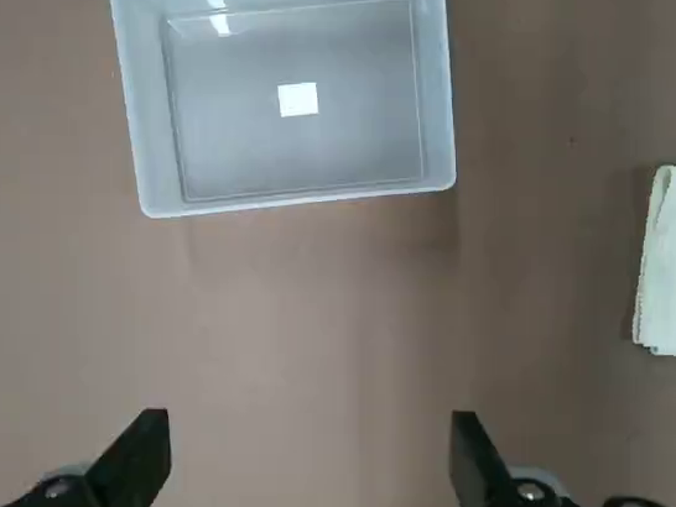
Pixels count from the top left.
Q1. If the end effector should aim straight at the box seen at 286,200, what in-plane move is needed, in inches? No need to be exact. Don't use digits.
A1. Left two inches / up three inches

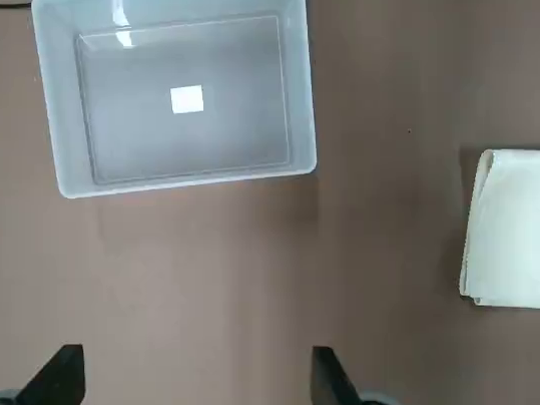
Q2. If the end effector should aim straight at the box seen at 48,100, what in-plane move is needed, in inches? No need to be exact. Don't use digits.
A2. Left eight inches / up six inches

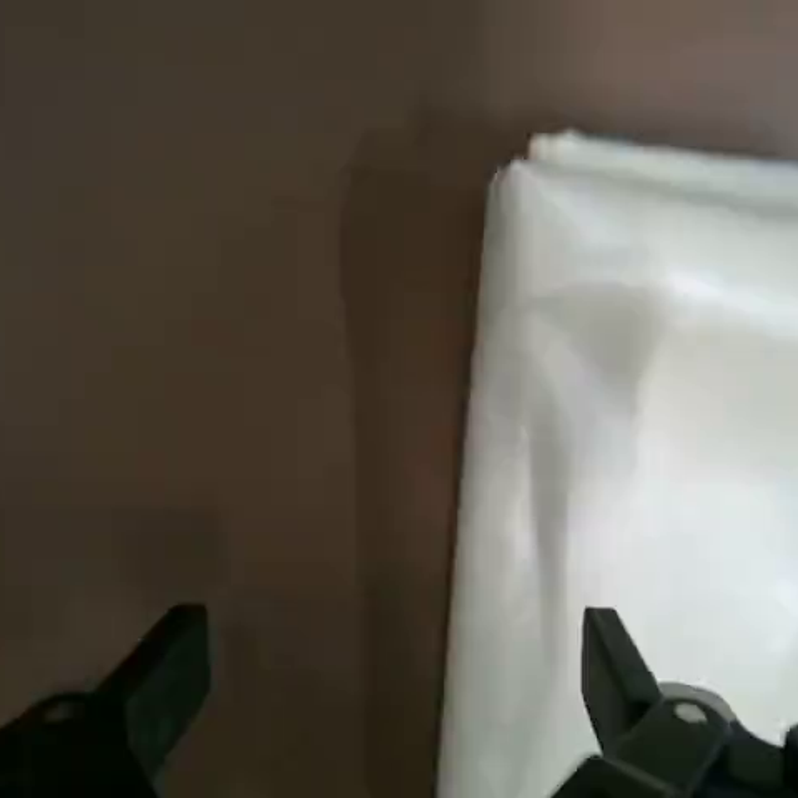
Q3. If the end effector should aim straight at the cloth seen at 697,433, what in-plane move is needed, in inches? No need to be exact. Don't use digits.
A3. Right three inches / up two inches

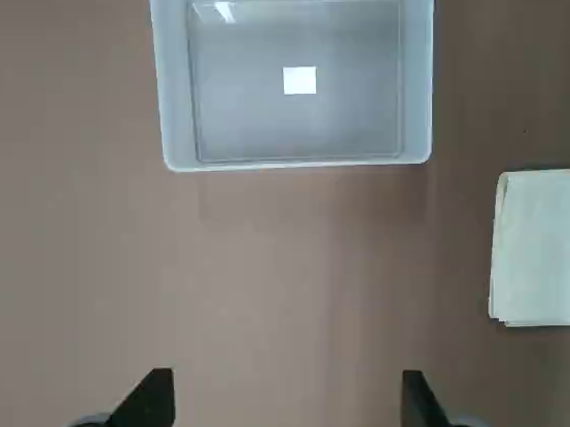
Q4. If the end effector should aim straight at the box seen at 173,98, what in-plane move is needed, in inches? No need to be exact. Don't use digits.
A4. Left seven inches / up eight inches

